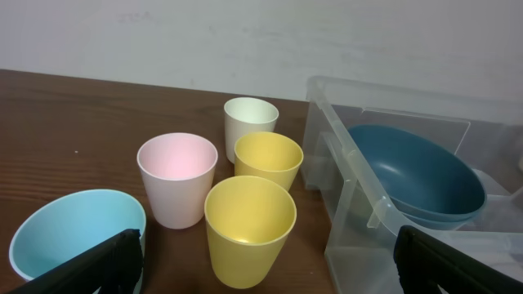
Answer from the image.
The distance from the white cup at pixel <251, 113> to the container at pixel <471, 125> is 355mm.
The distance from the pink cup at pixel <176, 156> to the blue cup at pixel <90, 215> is 105mm.
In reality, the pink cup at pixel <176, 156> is 62mm wide.
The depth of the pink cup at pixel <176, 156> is 294mm.
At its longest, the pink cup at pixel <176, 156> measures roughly 100mm.
